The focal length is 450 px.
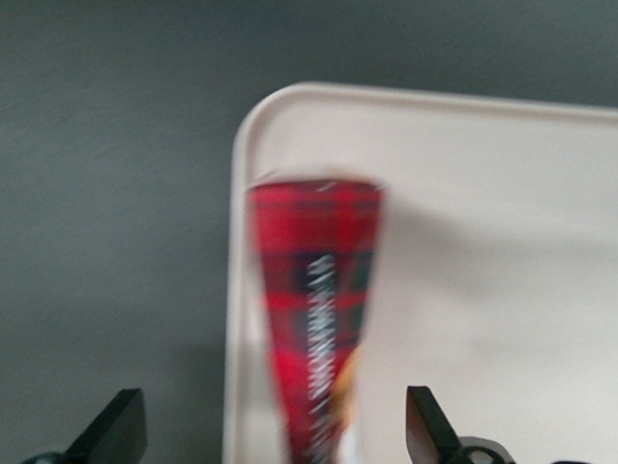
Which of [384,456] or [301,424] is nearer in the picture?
[301,424]

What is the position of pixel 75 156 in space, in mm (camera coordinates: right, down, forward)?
(-117, -38, 224)

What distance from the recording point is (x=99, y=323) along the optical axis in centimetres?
23.8

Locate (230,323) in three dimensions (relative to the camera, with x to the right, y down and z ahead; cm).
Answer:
(-4.3, 5.0, 24.3)

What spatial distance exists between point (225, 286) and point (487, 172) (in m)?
0.152

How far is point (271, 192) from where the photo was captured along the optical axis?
14.1 centimetres

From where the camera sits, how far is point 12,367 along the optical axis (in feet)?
0.781

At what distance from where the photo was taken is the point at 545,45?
0.233m

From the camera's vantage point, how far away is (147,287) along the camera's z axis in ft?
0.778

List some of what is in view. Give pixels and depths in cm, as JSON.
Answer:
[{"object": "red cookie box", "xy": [318, 346], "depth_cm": 14.3}, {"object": "tray", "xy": [533, 254], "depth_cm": 24.5}]

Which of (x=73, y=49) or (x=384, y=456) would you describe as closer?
(x=73, y=49)

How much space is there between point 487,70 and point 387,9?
0.060 metres

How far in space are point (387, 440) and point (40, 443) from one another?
7.82 inches

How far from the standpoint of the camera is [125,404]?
131mm

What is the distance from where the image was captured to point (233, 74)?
0.224m

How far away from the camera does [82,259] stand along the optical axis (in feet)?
0.762

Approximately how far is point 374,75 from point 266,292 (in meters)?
0.138

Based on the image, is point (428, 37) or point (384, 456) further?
point (384, 456)
